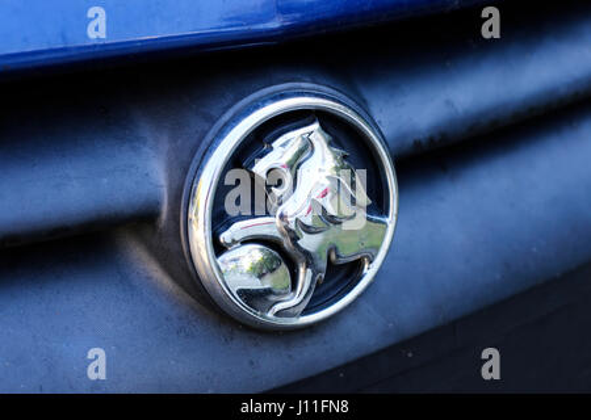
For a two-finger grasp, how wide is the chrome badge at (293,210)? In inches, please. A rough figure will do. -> 3 in
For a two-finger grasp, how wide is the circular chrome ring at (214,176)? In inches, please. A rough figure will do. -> 3 in
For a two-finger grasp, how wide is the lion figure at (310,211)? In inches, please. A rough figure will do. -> 2 in
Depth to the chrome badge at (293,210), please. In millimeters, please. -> 407 mm
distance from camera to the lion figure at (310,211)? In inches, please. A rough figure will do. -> 16 in
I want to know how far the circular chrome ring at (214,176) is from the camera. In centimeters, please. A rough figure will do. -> 40 cm
